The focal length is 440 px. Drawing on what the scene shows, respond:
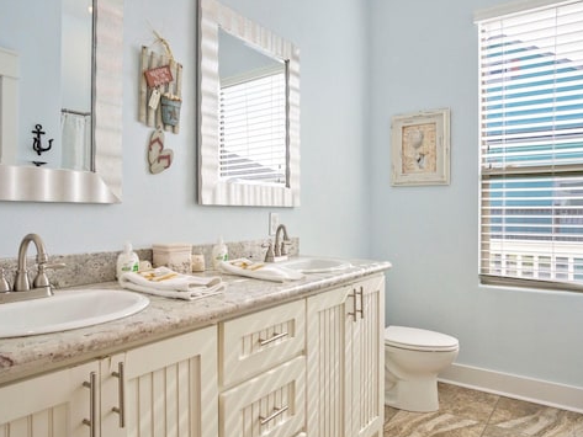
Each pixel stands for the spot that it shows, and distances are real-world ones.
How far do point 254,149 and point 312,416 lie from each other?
4.08ft

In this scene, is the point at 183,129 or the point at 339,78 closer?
the point at 183,129

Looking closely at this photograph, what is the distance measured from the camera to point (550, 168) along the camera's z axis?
2.63 meters

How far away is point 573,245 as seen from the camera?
2.58 m

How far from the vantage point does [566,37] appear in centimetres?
261

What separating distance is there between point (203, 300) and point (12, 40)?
94 cm

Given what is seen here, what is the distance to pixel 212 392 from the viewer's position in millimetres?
1163

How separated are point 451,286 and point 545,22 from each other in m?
1.70

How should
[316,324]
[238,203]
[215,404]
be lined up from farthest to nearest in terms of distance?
[238,203]
[316,324]
[215,404]

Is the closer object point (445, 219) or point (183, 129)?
point (183, 129)

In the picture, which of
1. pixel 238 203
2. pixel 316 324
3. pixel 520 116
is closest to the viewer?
pixel 316 324

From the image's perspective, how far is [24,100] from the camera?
1276 millimetres

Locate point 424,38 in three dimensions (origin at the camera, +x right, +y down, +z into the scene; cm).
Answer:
(90, -122, 302)

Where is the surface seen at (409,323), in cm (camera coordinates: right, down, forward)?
(83, 73, 309)

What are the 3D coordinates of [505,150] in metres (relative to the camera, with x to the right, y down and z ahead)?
(1.34, -0.42, 2.78)

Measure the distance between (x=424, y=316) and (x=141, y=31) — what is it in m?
2.46

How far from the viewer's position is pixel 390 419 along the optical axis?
2453mm

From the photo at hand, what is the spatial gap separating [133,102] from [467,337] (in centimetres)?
246

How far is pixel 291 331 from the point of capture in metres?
1.49

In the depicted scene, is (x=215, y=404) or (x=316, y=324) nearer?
(x=215, y=404)

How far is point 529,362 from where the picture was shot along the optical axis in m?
2.68

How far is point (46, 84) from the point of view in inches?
52.5

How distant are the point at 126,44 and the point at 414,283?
7.71 ft
